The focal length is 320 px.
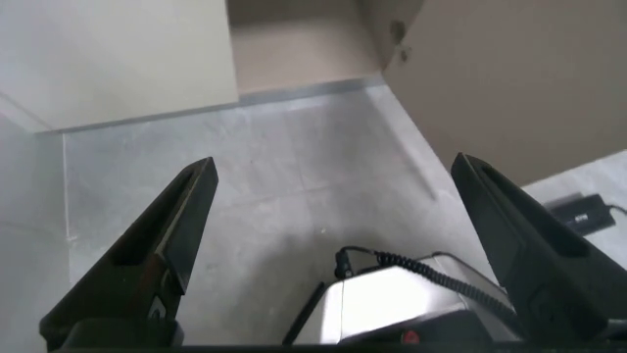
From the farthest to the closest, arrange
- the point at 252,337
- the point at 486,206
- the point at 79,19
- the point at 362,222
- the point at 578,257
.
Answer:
the point at 362,222, the point at 252,337, the point at 79,19, the point at 486,206, the point at 578,257

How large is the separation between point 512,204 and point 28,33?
557 mm

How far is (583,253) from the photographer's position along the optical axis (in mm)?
86

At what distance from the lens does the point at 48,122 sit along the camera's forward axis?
1.905 feet

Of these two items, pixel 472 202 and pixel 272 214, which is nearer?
pixel 472 202

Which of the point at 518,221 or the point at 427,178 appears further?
the point at 427,178

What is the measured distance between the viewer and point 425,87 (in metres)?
0.738

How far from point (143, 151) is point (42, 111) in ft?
0.703

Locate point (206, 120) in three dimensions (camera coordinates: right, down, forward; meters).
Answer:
(-0.259, -0.145, 0.778)

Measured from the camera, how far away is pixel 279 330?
0.696m

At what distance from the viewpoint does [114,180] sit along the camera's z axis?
0.716m

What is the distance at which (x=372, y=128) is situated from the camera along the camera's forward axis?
2.831 feet

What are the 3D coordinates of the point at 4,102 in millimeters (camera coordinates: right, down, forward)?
(-496, -123, 508)

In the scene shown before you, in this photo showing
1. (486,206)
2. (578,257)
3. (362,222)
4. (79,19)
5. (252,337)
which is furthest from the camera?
(362,222)

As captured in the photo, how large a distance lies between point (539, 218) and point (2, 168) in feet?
2.411

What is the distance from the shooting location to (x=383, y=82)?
90.6 cm

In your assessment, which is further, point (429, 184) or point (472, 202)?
point (429, 184)

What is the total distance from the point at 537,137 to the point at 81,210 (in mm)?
912

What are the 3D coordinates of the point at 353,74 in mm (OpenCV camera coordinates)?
(107, -275, 831)

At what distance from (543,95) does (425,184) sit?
15.34 inches

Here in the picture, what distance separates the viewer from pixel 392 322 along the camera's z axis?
519mm

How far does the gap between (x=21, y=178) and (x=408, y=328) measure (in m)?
0.735

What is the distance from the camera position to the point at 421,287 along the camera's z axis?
53.5 centimetres
